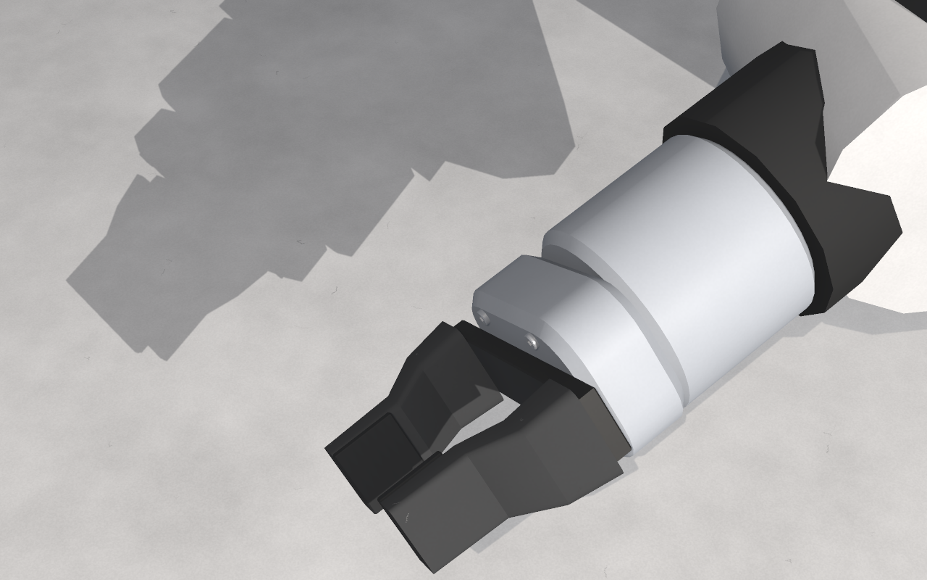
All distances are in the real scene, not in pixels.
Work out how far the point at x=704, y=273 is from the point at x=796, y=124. 0.050 m
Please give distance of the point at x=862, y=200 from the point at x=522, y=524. 0.188 m
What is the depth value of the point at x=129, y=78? 0.713 m
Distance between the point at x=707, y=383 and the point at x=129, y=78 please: 0.419 m
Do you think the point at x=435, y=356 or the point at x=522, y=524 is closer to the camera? the point at x=435, y=356
